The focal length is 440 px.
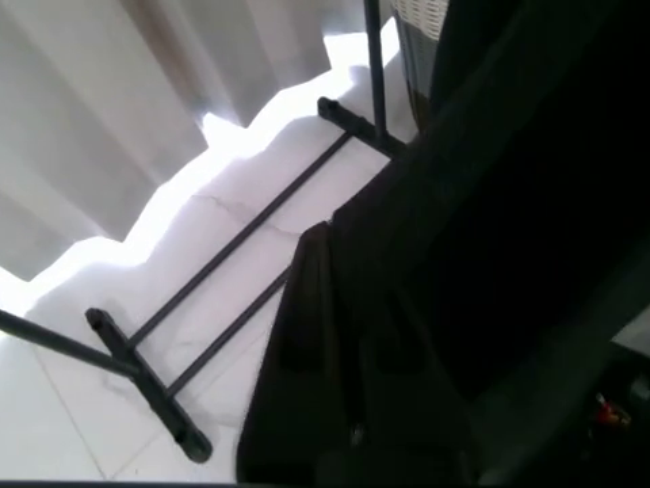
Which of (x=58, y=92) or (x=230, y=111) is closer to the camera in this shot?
(x=58, y=92)

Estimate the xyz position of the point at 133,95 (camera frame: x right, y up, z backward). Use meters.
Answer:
(-0.399, 0.308, -0.891)

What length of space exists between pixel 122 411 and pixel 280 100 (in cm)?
79.8

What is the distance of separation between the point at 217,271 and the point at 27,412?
45.4cm

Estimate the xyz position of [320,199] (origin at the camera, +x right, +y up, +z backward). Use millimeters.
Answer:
(-12, 96, -975)

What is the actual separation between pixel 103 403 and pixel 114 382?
4.0cm

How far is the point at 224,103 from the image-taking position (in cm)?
107.8

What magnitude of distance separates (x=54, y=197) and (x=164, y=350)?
0.407m

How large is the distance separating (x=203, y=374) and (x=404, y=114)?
681 mm

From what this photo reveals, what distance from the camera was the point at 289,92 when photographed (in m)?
1.130

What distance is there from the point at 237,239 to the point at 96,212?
0.351 meters

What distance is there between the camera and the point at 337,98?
3.621ft

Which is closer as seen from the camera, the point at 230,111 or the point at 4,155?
the point at 4,155

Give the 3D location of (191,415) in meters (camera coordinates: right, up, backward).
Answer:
(-0.242, -0.312, -0.780)

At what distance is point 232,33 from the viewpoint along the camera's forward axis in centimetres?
96.6

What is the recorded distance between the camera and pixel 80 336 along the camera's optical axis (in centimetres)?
88.2

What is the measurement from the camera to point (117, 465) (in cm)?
74.9

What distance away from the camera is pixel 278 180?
1.012 m

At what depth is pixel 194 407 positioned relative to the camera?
2.580 feet

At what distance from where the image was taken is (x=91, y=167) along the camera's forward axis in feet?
3.014
